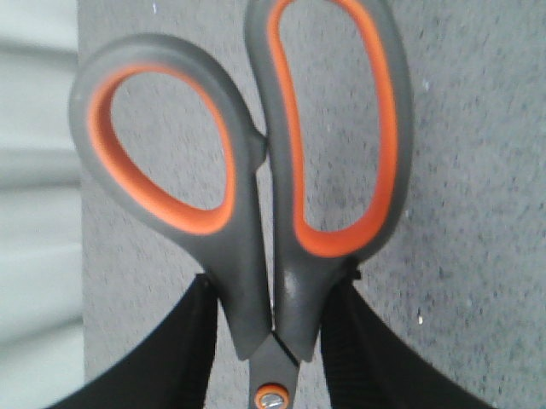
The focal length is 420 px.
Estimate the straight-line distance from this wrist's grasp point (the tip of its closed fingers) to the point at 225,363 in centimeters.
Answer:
30.8

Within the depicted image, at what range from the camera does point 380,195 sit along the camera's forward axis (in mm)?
107

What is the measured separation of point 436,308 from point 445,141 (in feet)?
0.383

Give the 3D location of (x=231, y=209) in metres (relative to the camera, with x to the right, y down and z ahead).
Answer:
(-0.010, 0.005, 0.097)

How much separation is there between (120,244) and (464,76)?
1.210ft

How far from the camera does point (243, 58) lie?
378mm

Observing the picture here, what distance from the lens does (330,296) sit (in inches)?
4.08

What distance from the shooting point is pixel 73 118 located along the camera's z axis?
0.280ft

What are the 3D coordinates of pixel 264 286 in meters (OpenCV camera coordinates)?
(-0.002, 0.025, 0.105)

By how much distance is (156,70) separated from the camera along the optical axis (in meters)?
0.091

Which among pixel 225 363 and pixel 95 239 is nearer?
pixel 225 363

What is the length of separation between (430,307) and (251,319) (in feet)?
0.753

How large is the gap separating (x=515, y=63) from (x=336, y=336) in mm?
251

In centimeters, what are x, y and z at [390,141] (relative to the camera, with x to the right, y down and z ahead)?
(3.1, -1.2, 11.1)

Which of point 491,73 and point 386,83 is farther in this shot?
point 491,73

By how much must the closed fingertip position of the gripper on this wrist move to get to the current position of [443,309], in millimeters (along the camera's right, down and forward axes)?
(118, 52, 178)

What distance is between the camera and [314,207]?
1.129ft

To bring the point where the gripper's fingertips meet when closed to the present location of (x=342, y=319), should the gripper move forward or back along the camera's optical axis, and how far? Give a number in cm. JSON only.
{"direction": "back", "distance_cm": 2.5}

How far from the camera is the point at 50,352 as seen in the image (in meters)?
0.464

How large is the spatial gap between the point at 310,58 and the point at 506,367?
262mm

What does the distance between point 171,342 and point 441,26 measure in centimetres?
29.0

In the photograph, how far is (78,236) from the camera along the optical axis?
0.488m

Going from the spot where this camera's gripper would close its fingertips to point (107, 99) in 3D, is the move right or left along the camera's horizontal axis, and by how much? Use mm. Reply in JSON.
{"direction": "left", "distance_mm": 35}

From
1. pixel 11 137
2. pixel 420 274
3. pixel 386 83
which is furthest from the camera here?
pixel 11 137

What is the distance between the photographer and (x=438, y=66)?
0.295 m

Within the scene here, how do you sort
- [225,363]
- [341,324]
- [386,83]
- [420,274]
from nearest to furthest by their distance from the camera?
[341,324] → [386,83] → [420,274] → [225,363]

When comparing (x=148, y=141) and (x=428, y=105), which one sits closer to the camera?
(x=428, y=105)
